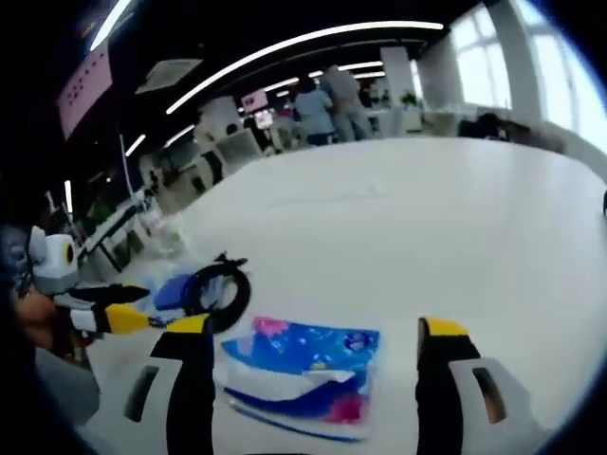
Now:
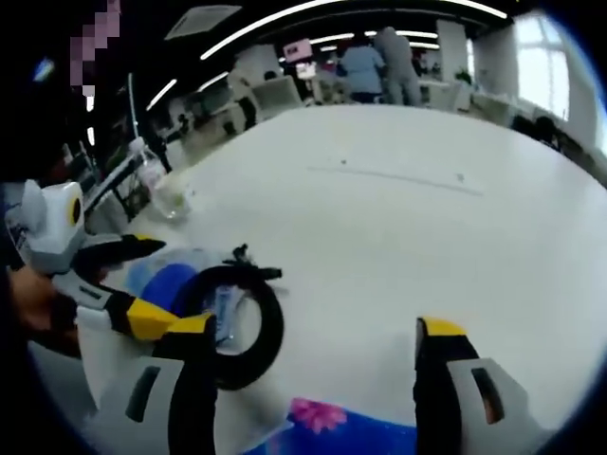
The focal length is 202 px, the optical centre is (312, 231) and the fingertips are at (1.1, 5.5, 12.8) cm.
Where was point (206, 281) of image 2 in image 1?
[201, 276]
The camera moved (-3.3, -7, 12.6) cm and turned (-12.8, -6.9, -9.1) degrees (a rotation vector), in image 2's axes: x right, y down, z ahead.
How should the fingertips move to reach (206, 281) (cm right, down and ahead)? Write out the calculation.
Same point in image 1: (201, 276)
Lens distortion: large, but it mostly cancels out here
Corrected for the turn = (201, 276) rotated by (12.8, 6.9, 9.1) degrees = (230, 214)
Disparity in y = 214 - 281 = -67 px
Pixels from centre = 214 - 231 = -17 px
Depth = (focal length * move down - pixels from centre * move ahead) / disparity = (202 * (-7) - (-17) * 12.6) / (-67) = (-1414 - (-214.2)) / (-67) = -1199.8 / (-67) = 17.9 cm
Right of the camera ≈ -10.7 cm
Down from the camera ≈ 5.0 cm
Offset = (right, down, depth) - fingertips = (-10.7, 5.0, 17.9) - (1.1, 5.5, 12.8) = (-11.8, -0.5, 5.1) cm
Between the fingers? no
